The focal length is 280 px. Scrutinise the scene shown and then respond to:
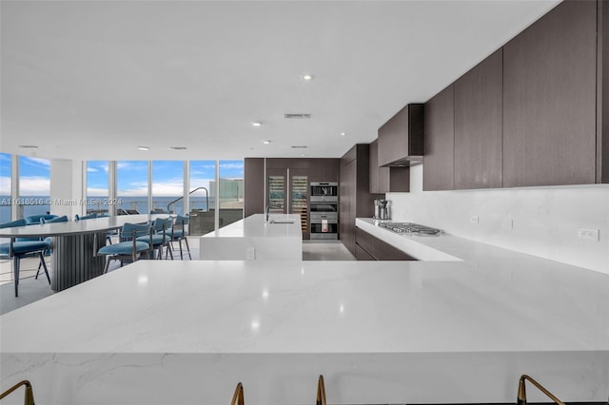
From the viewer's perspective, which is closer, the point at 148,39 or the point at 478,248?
the point at 148,39

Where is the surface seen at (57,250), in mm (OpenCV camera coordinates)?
(-3429, 667, 3852)

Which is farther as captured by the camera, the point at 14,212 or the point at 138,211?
the point at 138,211

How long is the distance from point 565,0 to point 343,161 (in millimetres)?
6089

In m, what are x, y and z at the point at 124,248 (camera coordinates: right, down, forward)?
(-2.48, 0.64, 3.82)

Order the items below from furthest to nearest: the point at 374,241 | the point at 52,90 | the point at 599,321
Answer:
the point at 374,241
the point at 52,90
the point at 599,321

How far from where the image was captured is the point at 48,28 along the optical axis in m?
1.72

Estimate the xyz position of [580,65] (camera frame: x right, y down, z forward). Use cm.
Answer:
(131, -65, 131)

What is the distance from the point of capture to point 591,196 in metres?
1.60

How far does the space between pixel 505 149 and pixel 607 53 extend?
2.28ft

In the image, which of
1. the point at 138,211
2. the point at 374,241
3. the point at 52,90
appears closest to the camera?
the point at 52,90

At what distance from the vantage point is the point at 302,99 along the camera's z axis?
296cm

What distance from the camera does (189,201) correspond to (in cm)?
834

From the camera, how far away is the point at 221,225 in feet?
27.5

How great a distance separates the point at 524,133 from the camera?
1665 millimetres

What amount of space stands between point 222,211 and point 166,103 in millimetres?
5482

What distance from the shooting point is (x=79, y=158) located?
757 centimetres

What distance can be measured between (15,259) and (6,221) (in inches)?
180

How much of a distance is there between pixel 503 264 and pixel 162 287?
1839 mm

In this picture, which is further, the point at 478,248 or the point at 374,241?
the point at 374,241

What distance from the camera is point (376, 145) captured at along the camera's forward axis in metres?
5.26

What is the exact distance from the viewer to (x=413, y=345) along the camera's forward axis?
27.2 inches

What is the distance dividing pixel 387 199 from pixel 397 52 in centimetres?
356
